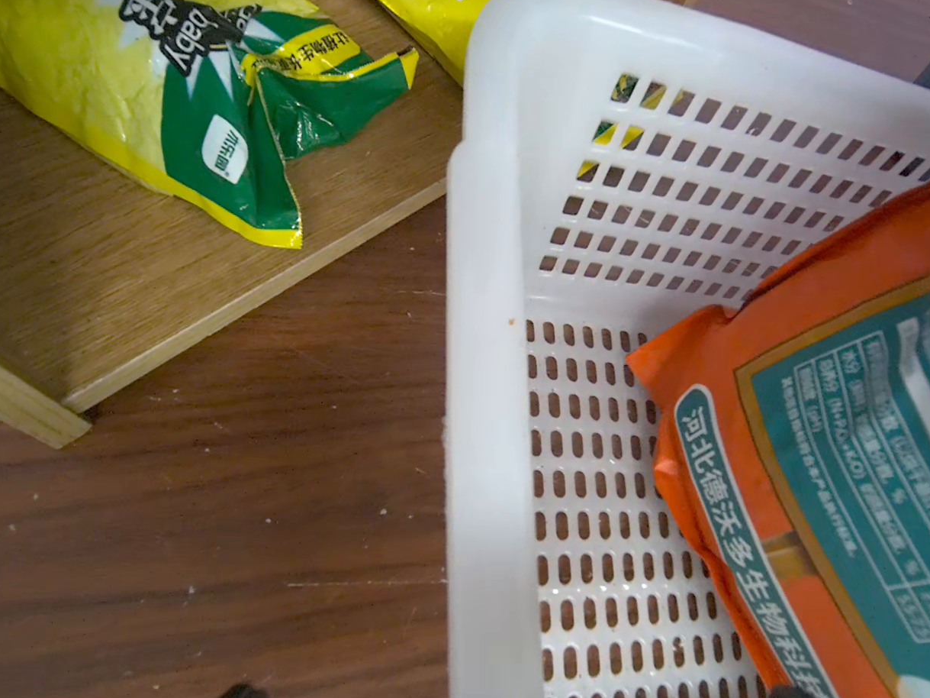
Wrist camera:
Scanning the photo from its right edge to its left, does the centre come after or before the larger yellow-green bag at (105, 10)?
Before.
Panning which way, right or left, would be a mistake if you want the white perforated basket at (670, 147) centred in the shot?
Left.
